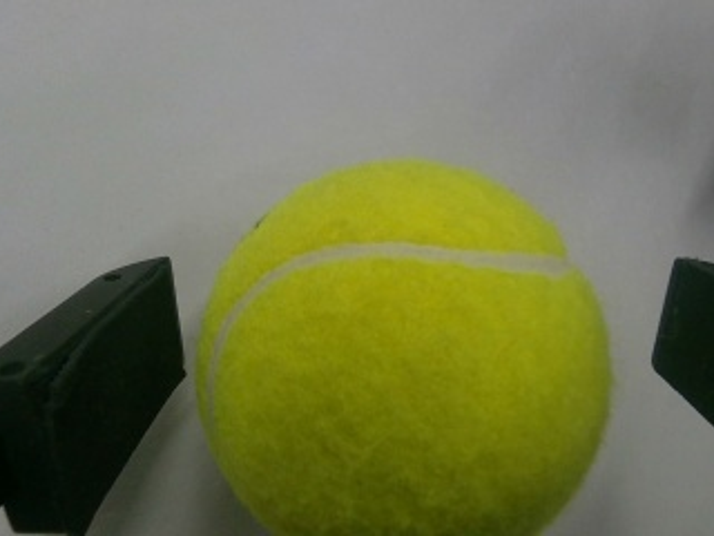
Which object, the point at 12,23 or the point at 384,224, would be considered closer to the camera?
the point at 384,224

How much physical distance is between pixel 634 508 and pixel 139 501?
11.6cm

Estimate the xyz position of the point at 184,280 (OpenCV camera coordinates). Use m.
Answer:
(-0.041, 0.003, 0.116)

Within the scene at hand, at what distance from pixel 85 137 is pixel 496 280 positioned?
0.379ft

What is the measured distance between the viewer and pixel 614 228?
0.515 feet

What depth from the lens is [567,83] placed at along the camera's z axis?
182mm

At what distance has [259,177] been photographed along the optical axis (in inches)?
5.24

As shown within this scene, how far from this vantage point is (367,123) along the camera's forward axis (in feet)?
0.49

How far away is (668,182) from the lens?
17.3cm

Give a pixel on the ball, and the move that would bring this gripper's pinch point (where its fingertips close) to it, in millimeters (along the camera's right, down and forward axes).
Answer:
(407,358), offset (-6, 8, -58)

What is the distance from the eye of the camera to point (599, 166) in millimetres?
167

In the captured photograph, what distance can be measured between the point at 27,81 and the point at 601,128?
183 millimetres

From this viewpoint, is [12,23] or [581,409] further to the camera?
[12,23]

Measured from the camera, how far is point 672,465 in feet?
0.41

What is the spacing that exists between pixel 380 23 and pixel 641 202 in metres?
0.11

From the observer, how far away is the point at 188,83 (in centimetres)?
14.0

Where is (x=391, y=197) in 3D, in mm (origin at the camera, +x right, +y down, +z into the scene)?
(5, -9, 64)

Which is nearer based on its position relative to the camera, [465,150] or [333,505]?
[333,505]
